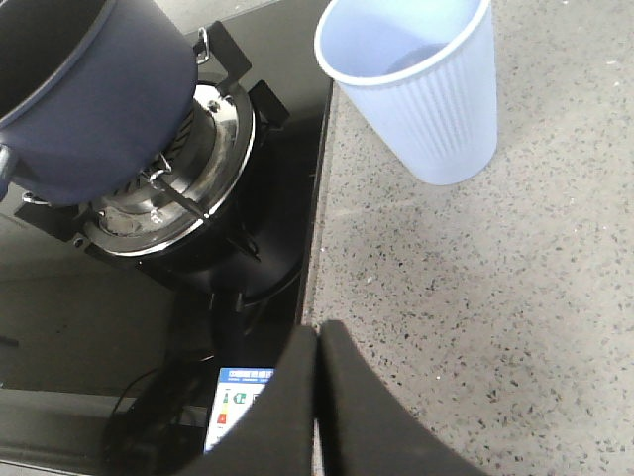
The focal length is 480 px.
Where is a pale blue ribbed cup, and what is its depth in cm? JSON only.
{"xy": [441, 133], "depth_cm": 24.5}
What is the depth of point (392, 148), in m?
0.28
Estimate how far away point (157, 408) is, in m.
0.31
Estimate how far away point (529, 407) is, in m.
0.22
